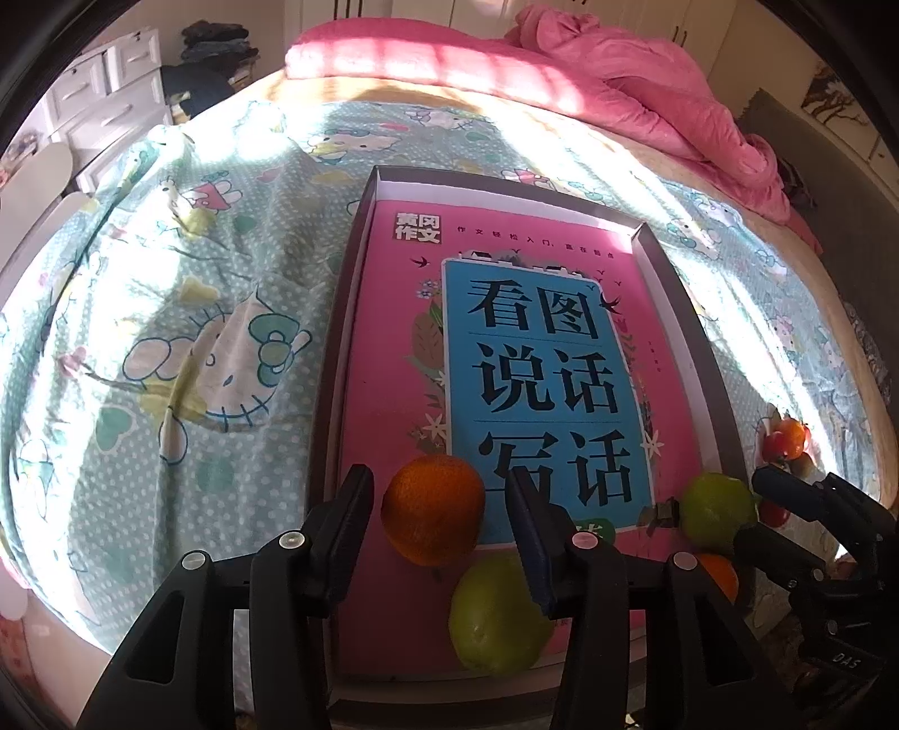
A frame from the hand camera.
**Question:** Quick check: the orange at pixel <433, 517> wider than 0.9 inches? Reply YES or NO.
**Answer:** YES

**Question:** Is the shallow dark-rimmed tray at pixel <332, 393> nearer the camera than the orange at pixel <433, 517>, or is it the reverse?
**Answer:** the orange

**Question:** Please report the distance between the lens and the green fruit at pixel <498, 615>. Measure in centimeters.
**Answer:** about 9.2 centimeters

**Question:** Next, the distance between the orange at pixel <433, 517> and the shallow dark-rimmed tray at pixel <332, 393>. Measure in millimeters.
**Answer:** about 68 millimeters

